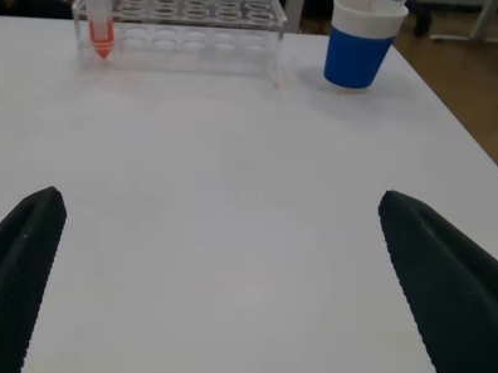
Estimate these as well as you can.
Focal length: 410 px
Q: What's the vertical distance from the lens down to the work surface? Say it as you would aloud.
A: Twenty-three centimetres
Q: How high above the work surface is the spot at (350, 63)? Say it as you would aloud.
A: Four centimetres
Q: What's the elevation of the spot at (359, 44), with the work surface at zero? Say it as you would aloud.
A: Six centimetres
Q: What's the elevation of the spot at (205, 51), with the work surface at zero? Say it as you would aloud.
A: Three centimetres
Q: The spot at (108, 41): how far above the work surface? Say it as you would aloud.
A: Three centimetres
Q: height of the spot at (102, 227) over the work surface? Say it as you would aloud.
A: Zero centimetres
